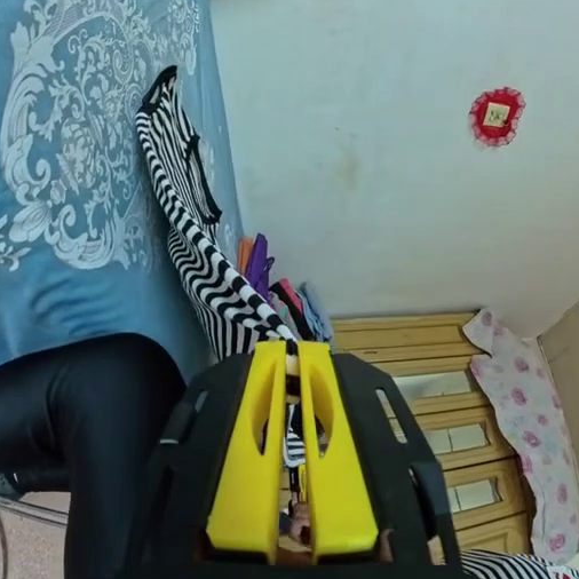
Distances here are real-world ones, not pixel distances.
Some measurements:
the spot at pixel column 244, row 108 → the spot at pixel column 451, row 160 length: 3.8 feet
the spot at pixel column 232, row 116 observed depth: 4.8 feet
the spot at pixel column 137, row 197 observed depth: 1.8 feet
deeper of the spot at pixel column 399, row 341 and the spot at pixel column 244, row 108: the spot at pixel column 399, row 341
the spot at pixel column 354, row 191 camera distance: 6.1 feet
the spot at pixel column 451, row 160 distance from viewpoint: 5.5 feet
